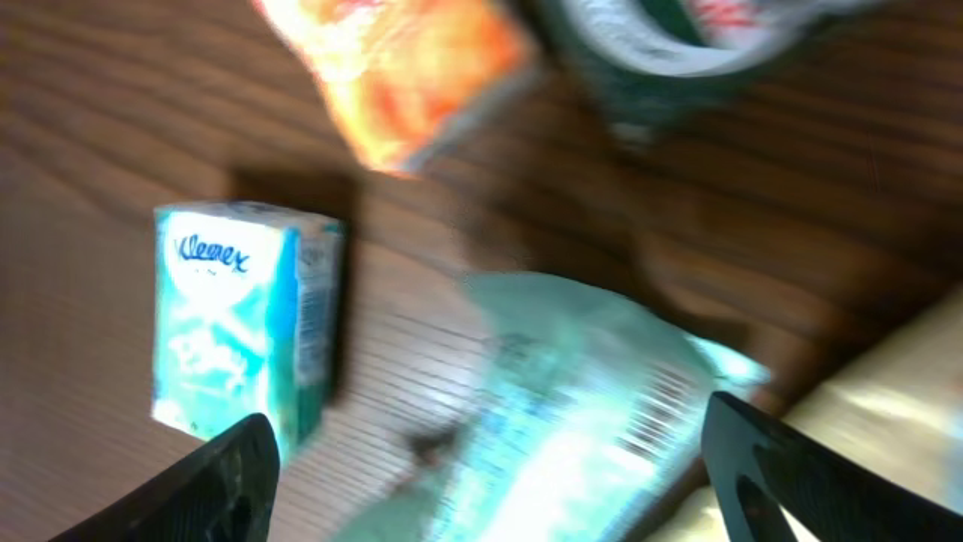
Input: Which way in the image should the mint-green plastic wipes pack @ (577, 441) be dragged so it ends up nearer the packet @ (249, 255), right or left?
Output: left
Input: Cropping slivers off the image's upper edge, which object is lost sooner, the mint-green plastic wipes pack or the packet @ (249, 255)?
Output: the packet
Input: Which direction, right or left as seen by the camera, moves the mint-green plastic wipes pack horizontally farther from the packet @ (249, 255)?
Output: right
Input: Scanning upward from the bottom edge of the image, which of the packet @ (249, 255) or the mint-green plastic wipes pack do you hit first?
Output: the mint-green plastic wipes pack
